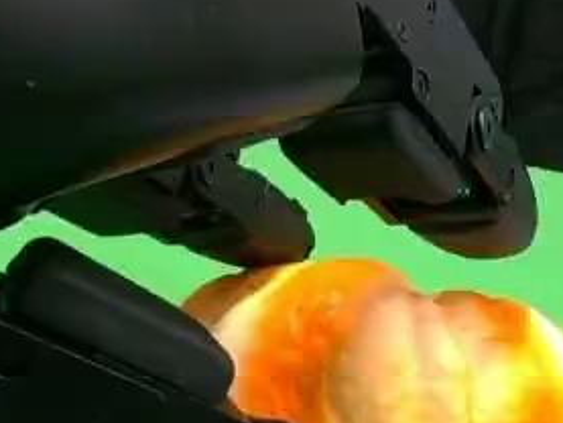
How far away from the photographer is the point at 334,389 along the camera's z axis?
14.5 cm

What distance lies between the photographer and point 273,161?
1.343 feet

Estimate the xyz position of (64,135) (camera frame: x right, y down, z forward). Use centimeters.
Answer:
(-1.7, -0.6, 6.7)

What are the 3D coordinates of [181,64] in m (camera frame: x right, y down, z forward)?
(-0.008, -0.012, 0.072)

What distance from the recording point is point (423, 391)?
147mm

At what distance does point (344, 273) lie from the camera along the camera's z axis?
0.161 m

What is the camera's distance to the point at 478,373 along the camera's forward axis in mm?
155

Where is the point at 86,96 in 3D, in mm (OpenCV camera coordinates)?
(-15, -9, 67)

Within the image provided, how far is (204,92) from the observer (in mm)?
74

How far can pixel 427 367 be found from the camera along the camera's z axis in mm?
150

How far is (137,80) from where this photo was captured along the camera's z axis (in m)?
0.069

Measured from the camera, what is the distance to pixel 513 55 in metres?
0.801
